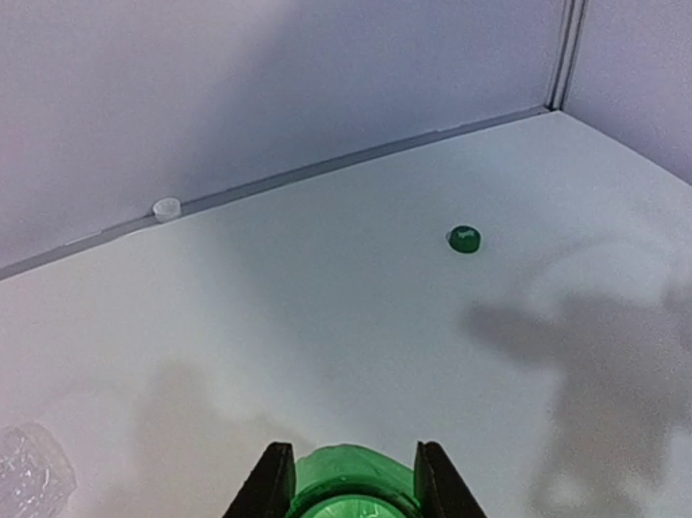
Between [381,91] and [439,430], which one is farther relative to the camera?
[381,91]

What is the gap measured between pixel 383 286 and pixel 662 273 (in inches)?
12.11

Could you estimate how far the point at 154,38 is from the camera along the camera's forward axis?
0.373 metres

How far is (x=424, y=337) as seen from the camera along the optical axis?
0.354 metres

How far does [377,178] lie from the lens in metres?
0.525

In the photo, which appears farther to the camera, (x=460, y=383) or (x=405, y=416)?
(x=460, y=383)

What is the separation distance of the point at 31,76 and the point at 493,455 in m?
0.484

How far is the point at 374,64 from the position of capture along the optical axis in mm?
527

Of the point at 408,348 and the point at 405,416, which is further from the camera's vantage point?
the point at 408,348

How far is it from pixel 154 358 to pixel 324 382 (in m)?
0.132

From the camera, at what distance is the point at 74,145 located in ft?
1.271

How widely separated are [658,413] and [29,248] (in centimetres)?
61.3

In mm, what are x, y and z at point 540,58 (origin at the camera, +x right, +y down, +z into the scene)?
(337, -343, 693)

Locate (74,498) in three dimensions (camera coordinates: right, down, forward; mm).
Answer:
(-175, 158, 237)

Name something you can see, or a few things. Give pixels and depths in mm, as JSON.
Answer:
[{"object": "small round white plastic cap", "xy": [167, 209], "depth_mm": 474}, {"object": "small dark green plastic cap", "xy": [464, 239], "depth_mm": 432}]

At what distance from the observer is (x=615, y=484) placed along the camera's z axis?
253 millimetres

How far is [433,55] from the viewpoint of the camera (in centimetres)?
56.7

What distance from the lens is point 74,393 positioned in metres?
0.296
